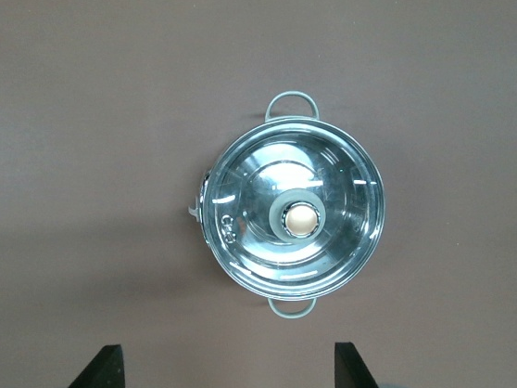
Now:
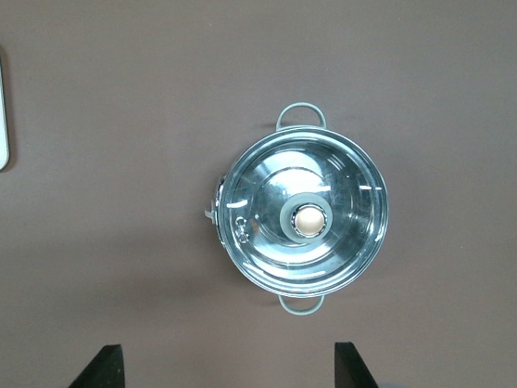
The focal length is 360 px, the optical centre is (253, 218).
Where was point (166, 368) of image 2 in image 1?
[150, 373]
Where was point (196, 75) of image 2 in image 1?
[179, 61]
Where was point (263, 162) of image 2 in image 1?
[252, 155]
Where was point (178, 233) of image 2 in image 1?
[161, 231]
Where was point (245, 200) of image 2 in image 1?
[233, 196]
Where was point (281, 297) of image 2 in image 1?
[270, 300]
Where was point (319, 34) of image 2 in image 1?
[311, 17]
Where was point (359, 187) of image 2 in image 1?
[354, 182]
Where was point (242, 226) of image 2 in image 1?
[228, 224]
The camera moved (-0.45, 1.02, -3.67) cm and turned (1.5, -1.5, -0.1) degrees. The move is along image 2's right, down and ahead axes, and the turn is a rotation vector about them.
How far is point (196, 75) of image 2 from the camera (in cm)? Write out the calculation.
Same point in image 1: (179, 61)
Lens distortion: small
With the camera's turn undone = (179, 61) rotated by (-1.5, 1.5, 0.1) degrees = (190, 73)
Shift in x = 190 - 196 = -6 px, too small to triangulate
Depth: about 60.0 cm
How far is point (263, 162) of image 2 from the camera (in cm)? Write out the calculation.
Same point in image 1: (252, 155)
Lens distortion: small
With the camera's turn undone = (252, 155) rotated by (-1.5, 1.5, 0.1) degrees = (262, 165)
Shift in y = 165 - 162 = 3 px, too small to triangulate
Depth: about 59.5 cm
